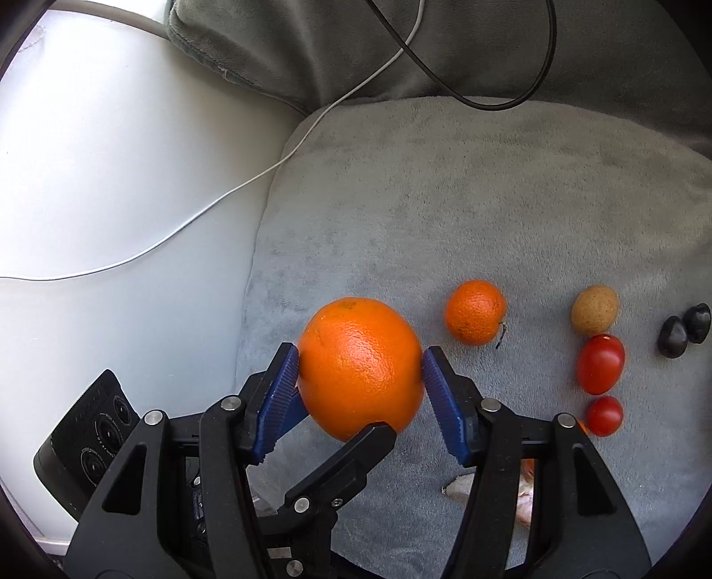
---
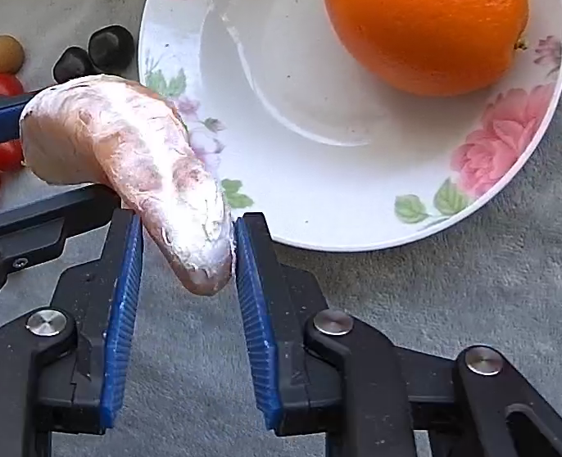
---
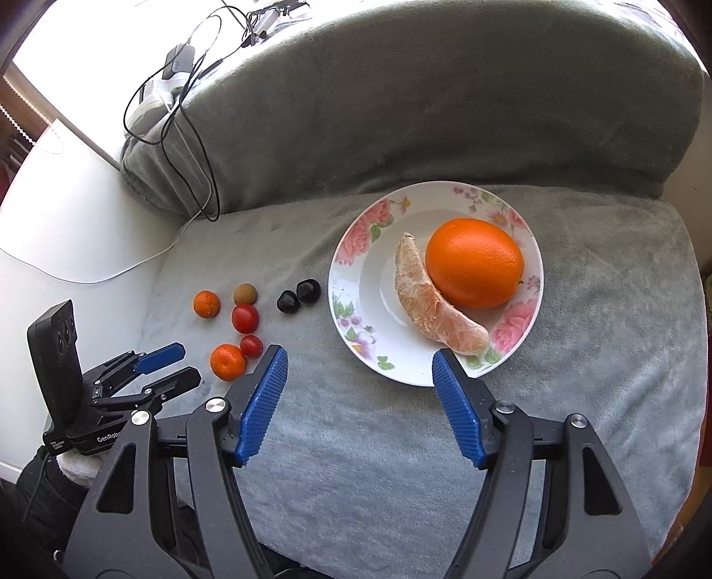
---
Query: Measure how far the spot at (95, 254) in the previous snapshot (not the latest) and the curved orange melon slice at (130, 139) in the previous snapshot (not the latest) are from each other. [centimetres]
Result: ~14.0 centimeters
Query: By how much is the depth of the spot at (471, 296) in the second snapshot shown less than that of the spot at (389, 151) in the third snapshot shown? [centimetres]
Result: 8.7 centimeters
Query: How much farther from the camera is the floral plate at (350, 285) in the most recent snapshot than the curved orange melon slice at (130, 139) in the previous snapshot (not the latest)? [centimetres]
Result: 12.4 centimeters
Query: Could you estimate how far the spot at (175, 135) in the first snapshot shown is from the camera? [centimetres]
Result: ~18.4 centimeters
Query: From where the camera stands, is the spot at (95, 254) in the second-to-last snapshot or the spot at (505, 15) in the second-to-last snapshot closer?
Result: the spot at (505, 15) in the second-to-last snapshot
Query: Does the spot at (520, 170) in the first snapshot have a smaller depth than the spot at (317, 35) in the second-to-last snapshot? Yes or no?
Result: yes
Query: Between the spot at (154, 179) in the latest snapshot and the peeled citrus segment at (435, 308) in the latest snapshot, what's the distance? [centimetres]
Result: ~48.4 centimeters
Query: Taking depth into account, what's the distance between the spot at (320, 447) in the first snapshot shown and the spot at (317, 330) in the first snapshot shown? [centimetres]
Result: ~15.2 centimeters
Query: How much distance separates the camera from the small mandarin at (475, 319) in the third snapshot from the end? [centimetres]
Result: ~13.1 centimeters
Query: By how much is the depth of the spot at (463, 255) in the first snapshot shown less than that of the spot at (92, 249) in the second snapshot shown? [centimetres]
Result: 8.0 centimeters
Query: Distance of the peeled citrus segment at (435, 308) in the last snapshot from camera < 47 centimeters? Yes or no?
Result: yes
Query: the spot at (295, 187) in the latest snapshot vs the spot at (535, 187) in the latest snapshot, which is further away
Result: the spot at (295, 187) in the latest snapshot
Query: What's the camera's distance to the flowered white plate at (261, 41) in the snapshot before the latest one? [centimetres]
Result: ~21.5 centimeters
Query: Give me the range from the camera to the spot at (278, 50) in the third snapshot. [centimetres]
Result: ~17.1 centimeters
